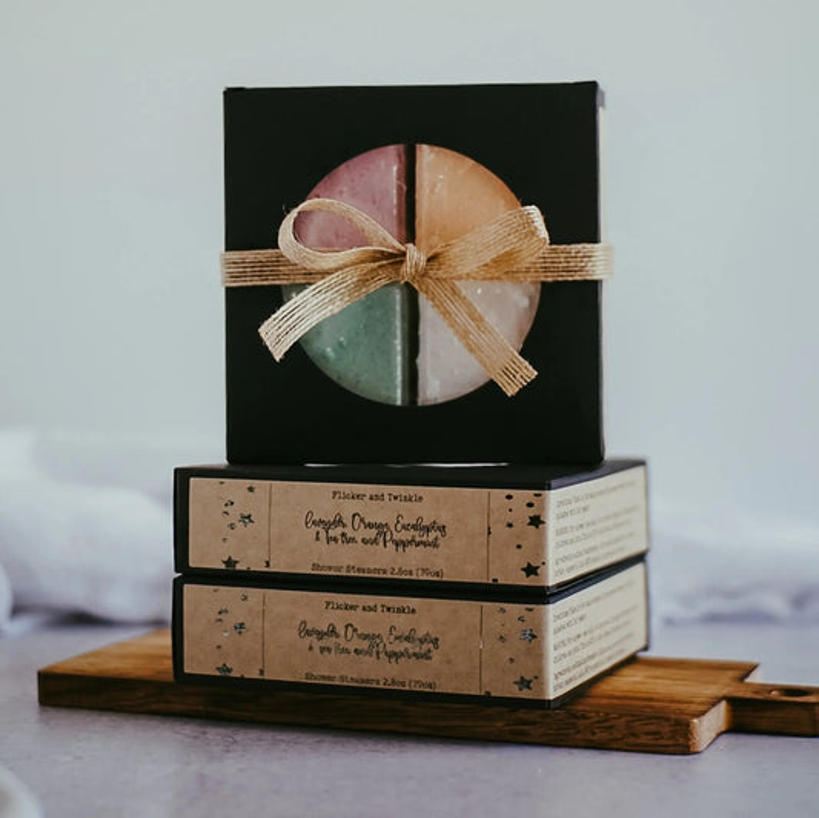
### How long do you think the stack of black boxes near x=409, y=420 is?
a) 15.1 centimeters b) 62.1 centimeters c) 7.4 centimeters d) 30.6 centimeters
a

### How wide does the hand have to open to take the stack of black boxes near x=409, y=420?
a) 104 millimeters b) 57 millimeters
a

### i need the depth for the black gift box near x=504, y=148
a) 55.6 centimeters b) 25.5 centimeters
a

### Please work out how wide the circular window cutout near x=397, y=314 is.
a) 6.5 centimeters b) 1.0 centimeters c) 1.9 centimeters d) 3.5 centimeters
a

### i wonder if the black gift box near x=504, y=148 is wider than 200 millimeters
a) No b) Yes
a

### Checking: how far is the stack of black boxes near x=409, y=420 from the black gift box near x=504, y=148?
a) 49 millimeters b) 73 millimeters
b

